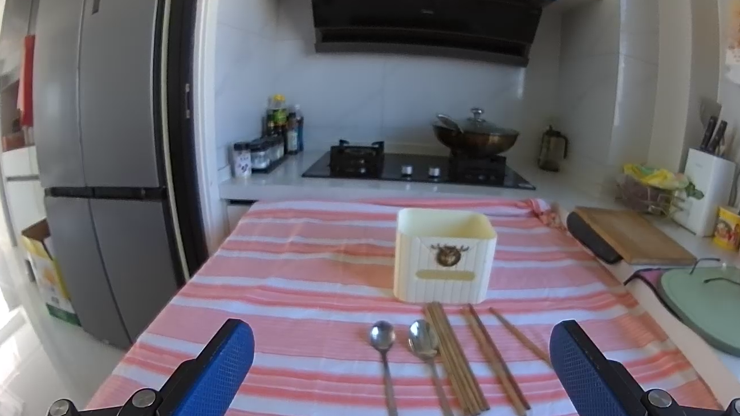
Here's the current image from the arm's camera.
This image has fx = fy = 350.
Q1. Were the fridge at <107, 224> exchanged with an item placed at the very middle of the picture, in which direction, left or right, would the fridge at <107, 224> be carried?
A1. Right.

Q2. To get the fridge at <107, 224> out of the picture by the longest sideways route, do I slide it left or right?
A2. Right.

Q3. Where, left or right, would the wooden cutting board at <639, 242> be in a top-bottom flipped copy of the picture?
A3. Right.

